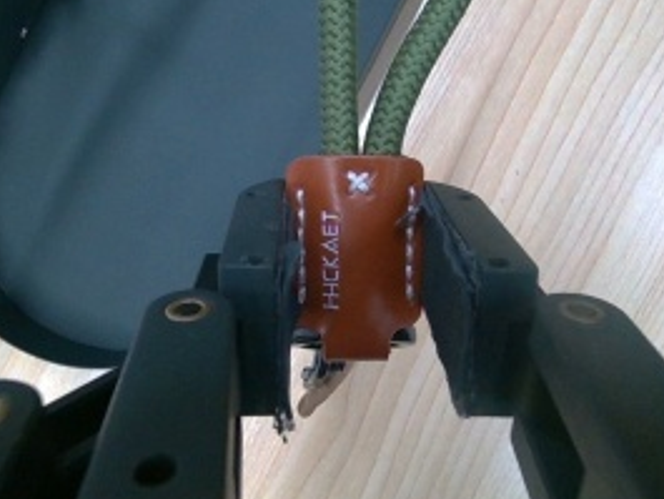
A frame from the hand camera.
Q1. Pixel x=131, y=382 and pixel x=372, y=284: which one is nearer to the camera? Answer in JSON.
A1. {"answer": "pixel x=131, y=382"}

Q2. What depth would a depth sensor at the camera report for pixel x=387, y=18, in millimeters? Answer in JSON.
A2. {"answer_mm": 240}

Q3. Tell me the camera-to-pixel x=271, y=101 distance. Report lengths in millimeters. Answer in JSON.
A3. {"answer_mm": 244}

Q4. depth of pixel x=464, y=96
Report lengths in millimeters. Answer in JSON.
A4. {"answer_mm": 240}

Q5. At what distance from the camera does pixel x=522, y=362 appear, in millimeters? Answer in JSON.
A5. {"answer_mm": 82}

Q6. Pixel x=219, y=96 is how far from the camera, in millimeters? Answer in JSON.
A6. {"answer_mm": 245}

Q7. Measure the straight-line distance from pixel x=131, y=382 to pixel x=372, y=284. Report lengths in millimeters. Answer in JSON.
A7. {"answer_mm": 52}

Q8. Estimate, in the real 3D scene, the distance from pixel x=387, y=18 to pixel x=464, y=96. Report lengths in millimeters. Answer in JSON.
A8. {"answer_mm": 49}

